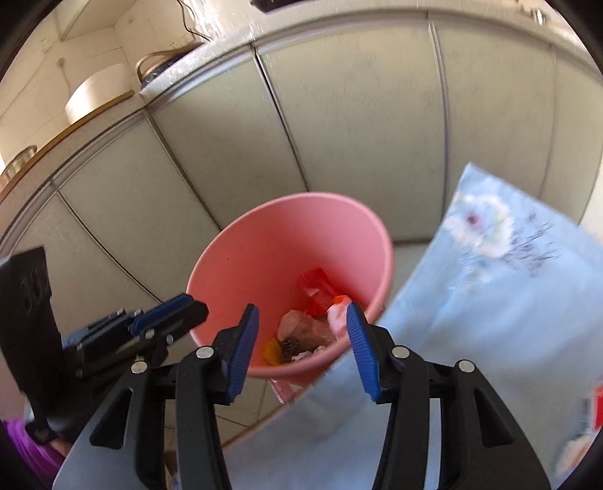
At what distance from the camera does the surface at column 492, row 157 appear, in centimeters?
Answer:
The camera is 42.7cm from the surface at column 492, row 157.
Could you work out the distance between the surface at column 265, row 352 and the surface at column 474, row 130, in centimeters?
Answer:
Roughly 66.1cm.
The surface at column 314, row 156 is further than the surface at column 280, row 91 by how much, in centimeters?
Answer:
Close to 12.1cm.
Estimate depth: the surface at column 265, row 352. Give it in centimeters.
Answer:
The depth is 33.5cm.
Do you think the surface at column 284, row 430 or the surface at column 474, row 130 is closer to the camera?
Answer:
The surface at column 284, row 430.
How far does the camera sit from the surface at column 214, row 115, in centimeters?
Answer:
Its depth is about 50.8cm.
